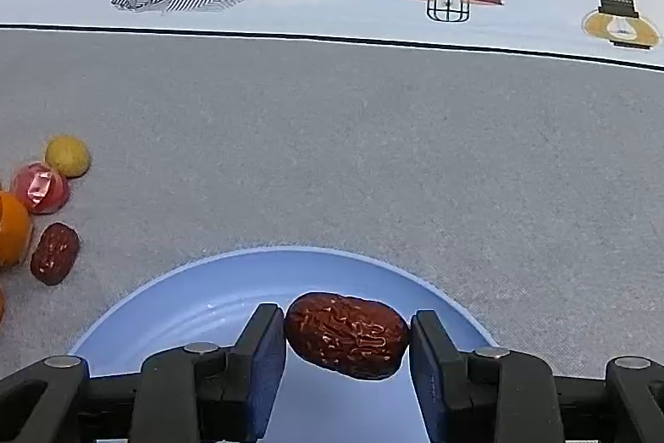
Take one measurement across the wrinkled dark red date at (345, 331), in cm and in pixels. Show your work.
Actual size: about 1.7 cm
Opposite edges: (333, 369), (357, 298)
Size in the image = sqrt((357 - 333)^2 + (369 - 298)^2) = 75 px
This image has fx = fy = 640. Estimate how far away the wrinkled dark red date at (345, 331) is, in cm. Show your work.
Distance from the camera = focal length * actual size / size in the image = 640 * 1.7 / 75 = 14.5 cm
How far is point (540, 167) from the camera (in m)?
0.355
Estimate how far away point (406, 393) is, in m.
0.258
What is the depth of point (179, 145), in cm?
37.9
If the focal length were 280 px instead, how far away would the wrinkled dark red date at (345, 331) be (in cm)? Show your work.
Distance from the camera = focal length * actual size / size in the image = 280 * 1.7 / 75 = 6.3 cm
